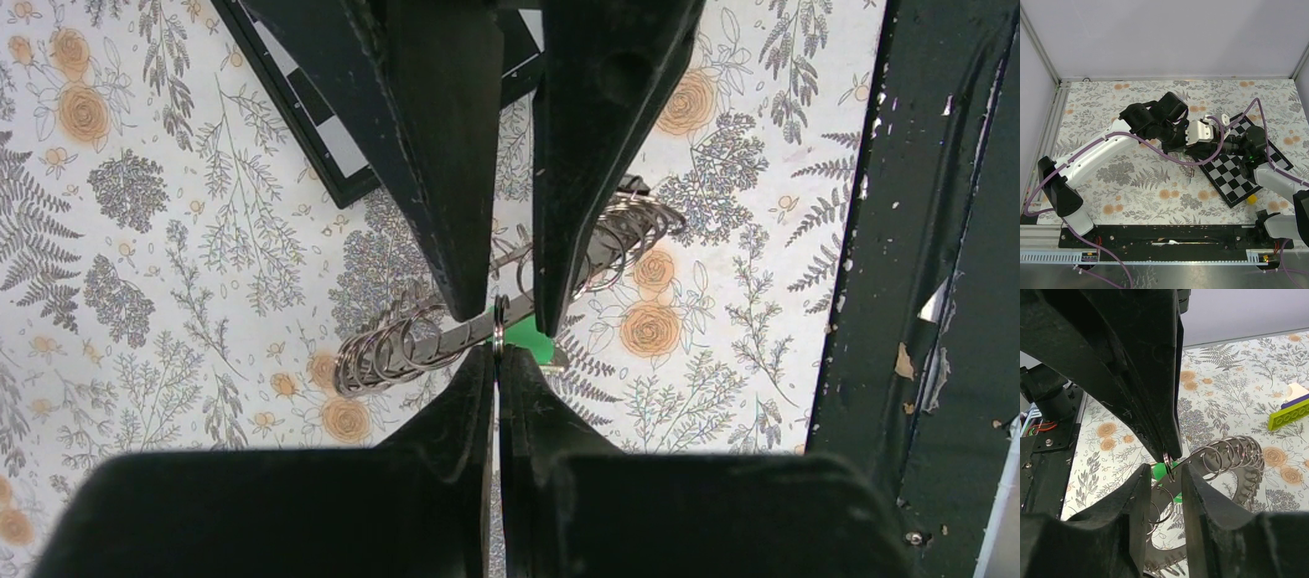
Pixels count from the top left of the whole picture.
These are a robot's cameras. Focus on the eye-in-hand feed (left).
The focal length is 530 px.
**Question:** Which is nearer in depth, pixel (x=38, y=446) or pixel (x=960, y=130)?
**Answer:** pixel (x=960, y=130)

**Question:** is the black base rail at pixel (x=940, y=234) further away than 60 cm from cam
(Y/N)
**Answer:** N

**Question:** What's the depth of pixel (x=569, y=247) in this frame?
**Answer:** 11 cm

**Question:** Of pixel (x=276, y=346) and pixel (x=379, y=26), which has the smaller depth?
**Answer:** pixel (x=379, y=26)

**Question:** The black base rail at pixel (x=940, y=234) and pixel (x=38, y=446): distance?
**Answer:** 71 cm

**Question:** From where this photo was taken, how far away is pixel (x=562, y=378)?
**Answer:** 38 cm

